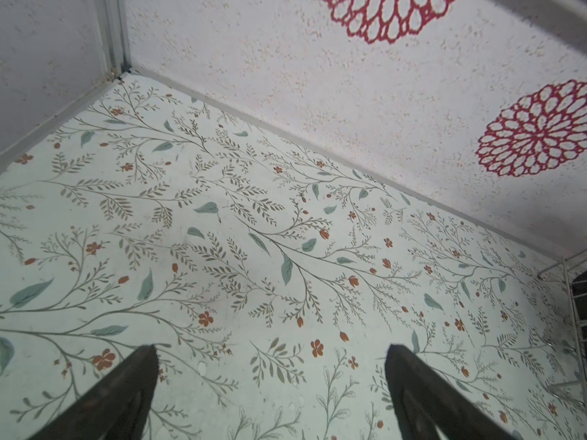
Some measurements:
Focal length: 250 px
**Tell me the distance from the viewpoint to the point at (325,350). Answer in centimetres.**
28.3

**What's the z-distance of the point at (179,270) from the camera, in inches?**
10.5

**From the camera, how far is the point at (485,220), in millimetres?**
596

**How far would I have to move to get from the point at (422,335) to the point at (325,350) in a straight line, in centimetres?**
15.0

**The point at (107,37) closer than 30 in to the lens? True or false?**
True.

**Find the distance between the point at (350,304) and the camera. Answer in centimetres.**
32.9

